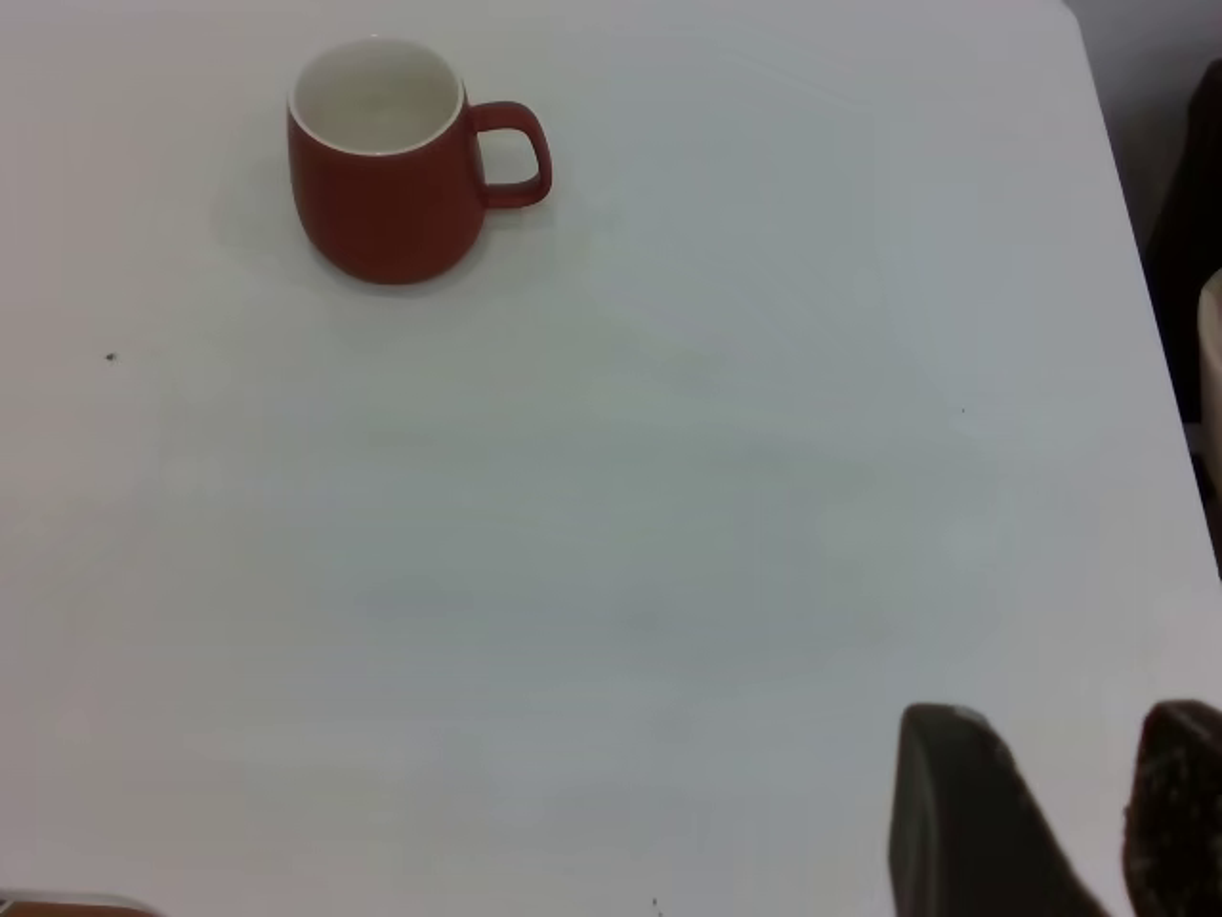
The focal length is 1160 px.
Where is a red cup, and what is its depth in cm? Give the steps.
Pixel: (392, 195)
Edge pixels: (328, 50), (472, 245)
Size in pixels = sqrt((472 - 328)^2 + (245 - 50)^2) = 242 px
Physical size: about 10.9 cm
Depth = focal length * physical size / size in pixels = 1160 * 10.9 / 242 = 52.2 cm
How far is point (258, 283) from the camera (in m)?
0.581
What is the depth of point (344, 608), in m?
0.497
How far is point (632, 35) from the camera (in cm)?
68.2
